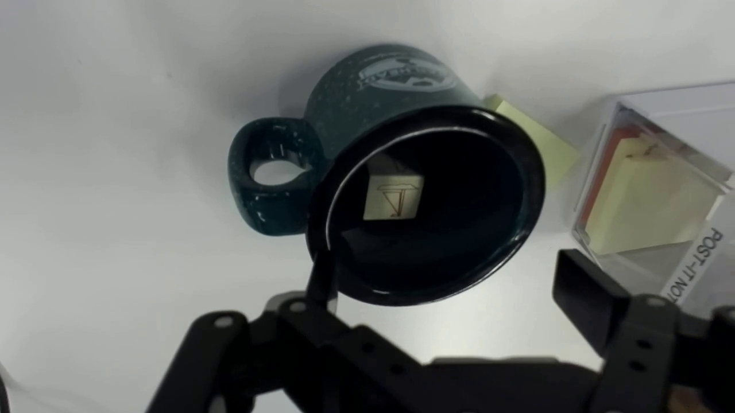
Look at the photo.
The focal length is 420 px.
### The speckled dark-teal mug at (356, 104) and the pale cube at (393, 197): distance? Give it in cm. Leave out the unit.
6.7

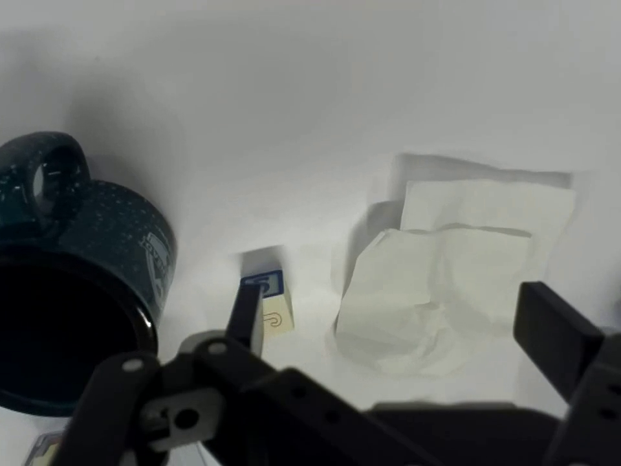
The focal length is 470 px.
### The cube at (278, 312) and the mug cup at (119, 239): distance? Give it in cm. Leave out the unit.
11.0

